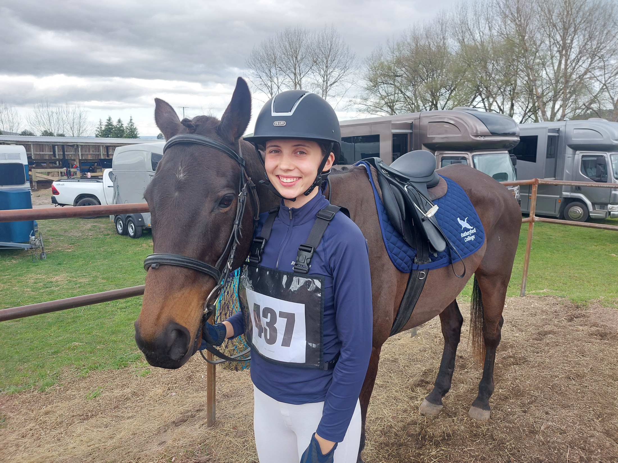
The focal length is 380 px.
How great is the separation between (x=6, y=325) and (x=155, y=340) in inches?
213

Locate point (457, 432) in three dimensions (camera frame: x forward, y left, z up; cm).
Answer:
(284, -112, -152)

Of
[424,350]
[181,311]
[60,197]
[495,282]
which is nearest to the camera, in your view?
[181,311]

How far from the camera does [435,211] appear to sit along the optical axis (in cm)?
227

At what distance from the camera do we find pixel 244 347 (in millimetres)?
2543

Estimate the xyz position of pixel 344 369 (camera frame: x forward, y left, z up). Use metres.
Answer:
(1.18, -0.11, -0.43)

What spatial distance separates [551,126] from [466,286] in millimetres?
9360

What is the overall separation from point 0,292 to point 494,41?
951 inches

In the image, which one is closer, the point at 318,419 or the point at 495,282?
the point at 318,419

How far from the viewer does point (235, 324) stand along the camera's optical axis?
1.64 m

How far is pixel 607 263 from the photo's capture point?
25.9ft

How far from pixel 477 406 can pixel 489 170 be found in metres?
8.17

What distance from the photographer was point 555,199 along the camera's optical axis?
475 inches

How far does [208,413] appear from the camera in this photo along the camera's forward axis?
2.76m

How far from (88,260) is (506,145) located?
11.2 meters

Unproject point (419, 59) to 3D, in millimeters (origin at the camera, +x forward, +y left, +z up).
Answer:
(22484, -6587, 10286)

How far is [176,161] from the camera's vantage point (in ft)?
4.65

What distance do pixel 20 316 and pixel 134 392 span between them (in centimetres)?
167

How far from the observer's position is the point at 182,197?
1341 millimetres

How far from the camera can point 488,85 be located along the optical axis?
2131cm

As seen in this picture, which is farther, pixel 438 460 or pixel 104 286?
pixel 104 286

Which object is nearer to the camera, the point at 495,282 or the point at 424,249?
the point at 424,249

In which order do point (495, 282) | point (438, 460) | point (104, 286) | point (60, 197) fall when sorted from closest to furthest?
1. point (438, 460)
2. point (495, 282)
3. point (104, 286)
4. point (60, 197)
